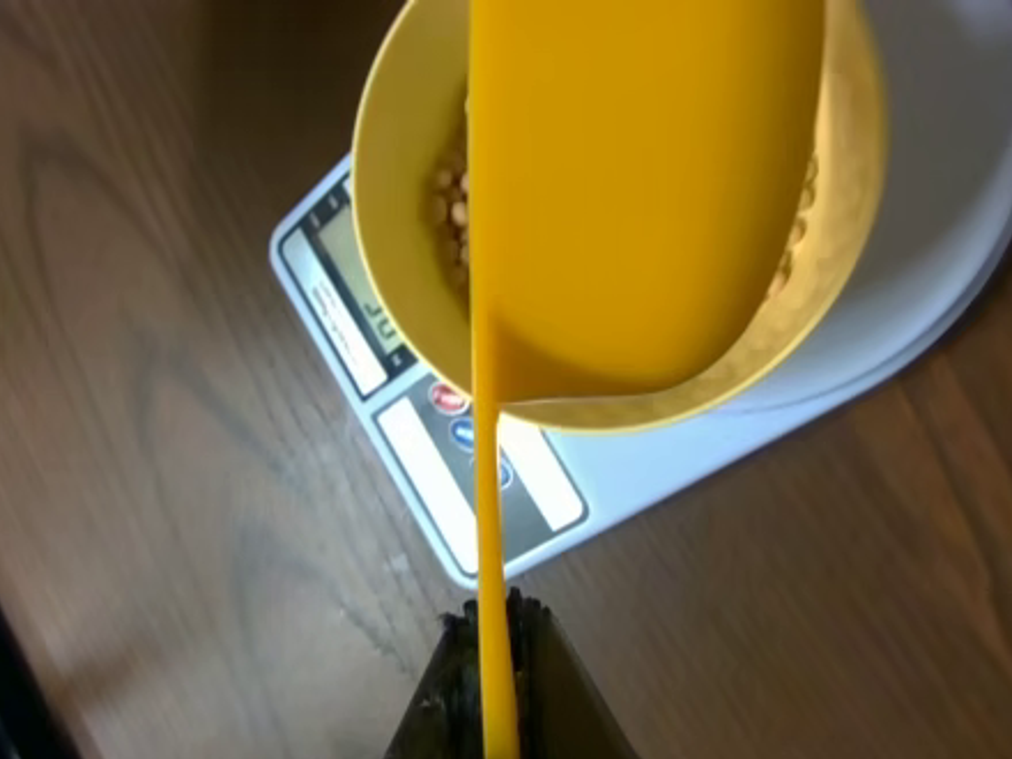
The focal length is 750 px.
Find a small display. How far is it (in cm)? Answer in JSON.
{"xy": [332, 228], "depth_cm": 26.4}
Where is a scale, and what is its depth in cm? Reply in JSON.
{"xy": [576, 479], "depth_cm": 23.6}
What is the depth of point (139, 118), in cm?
31.4
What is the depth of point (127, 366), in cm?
33.0
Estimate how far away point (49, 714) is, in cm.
37.3
